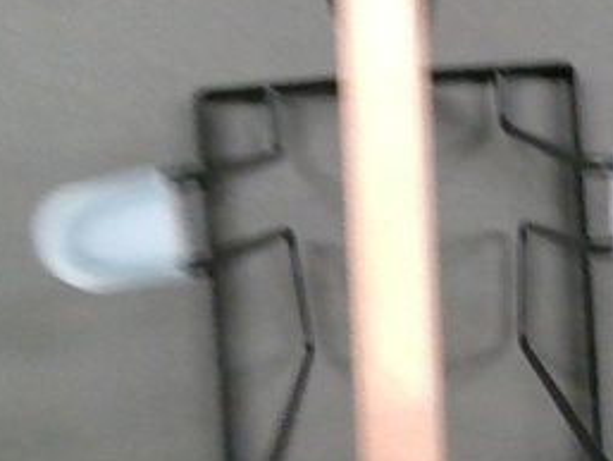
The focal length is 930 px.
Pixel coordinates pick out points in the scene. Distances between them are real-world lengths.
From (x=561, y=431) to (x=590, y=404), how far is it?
0.56 inches

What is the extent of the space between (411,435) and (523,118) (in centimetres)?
19.2

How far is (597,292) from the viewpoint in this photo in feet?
1.062

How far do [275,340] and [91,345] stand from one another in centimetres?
6.4

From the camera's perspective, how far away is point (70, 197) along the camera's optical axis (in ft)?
1.122

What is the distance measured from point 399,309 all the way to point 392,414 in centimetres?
1.8

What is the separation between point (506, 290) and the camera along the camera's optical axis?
1.074 ft

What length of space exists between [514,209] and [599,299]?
1.80 inches

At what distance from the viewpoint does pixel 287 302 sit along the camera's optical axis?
0.335 metres

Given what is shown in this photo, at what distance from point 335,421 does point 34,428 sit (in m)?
0.105

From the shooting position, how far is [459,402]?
330 millimetres

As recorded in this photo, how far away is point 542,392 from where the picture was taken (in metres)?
0.326

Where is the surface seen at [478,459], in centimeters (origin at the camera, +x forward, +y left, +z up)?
(32.8, -6.2, -8.3)

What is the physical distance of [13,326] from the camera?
0.345 meters

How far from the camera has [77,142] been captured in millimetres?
342

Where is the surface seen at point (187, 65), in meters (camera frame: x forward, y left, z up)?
(0.338, 0.040, 0.057)

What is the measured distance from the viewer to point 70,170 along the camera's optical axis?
342 millimetres

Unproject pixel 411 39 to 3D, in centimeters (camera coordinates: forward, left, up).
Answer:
(16.6, -1.9, 3.4)
